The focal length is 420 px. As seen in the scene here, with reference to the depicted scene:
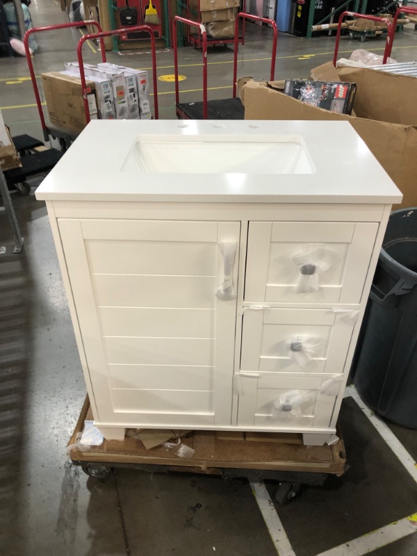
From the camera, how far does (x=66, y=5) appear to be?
11.7m

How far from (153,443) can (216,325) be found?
1.73ft

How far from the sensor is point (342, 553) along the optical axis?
1.34 m

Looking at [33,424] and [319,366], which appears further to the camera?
[33,424]

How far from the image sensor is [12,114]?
5.09 meters

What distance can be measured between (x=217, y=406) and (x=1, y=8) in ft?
26.0

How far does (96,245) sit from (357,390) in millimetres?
1369

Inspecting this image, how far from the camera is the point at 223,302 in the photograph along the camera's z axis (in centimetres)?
114

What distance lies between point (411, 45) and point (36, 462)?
9.45m

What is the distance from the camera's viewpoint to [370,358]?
5.60 ft

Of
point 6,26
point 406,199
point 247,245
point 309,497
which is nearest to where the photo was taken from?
point 247,245

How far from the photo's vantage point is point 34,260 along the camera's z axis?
270 cm

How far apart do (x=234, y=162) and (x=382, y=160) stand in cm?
96

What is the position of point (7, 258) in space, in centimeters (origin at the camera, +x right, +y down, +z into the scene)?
(-129, -12, 272)

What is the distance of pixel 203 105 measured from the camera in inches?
154

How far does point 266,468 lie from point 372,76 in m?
2.08

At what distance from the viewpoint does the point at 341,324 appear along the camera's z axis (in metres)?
1.17

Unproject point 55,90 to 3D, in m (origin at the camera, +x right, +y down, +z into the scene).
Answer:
(-1.44, -1.76, 3.97)

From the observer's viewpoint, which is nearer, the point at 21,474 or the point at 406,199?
the point at 21,474

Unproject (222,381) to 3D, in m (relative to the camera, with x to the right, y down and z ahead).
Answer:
(0.04, 0.32, 1.30)

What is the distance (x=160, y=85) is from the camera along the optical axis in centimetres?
603

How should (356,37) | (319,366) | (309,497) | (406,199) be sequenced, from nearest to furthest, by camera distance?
(319,366), (309,497), (406,199), (356,37)
